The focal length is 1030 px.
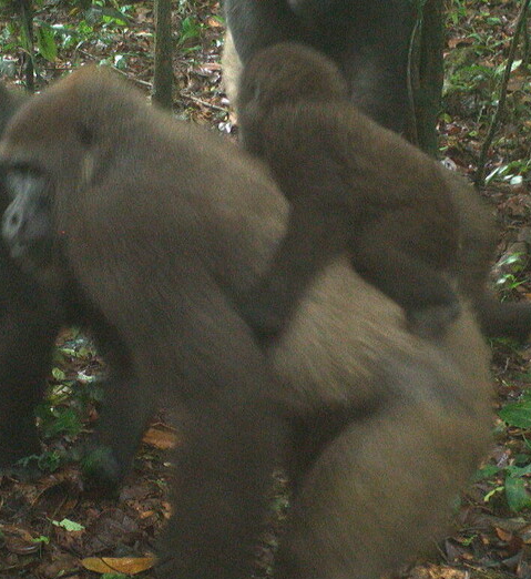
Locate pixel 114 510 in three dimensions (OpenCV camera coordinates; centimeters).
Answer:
(-61, 89, 415)

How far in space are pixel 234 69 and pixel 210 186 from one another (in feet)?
12.0

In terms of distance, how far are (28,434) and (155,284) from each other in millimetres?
1585

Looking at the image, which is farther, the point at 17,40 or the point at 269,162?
the point at 17,40

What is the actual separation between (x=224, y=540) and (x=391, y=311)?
91 cm

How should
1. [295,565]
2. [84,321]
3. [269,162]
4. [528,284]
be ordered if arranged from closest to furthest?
[295,565]
[269,162]
[84,321]
[528,284]

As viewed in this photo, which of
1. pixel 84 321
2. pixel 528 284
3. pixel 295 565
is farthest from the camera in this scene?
pixel 528 284

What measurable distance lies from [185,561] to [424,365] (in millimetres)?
949

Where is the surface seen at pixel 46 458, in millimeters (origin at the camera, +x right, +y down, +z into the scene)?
(-915, 705, 4303)

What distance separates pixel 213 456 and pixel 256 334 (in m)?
0.43

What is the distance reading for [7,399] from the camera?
416cm

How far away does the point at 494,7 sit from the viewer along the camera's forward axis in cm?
928

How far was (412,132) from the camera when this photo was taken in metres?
5.96

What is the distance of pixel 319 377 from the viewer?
314cm

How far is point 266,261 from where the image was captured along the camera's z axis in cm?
323

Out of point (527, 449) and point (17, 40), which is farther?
point (17, 40)

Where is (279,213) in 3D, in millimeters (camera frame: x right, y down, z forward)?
(47, -247, 3345)

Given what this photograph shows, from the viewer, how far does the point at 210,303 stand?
2.96 meters

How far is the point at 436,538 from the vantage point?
3742mm

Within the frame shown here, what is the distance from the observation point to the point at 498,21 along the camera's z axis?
888 cm

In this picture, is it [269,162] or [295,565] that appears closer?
[295,565]

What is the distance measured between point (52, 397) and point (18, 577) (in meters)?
1.29

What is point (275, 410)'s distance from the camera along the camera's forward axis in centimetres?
303
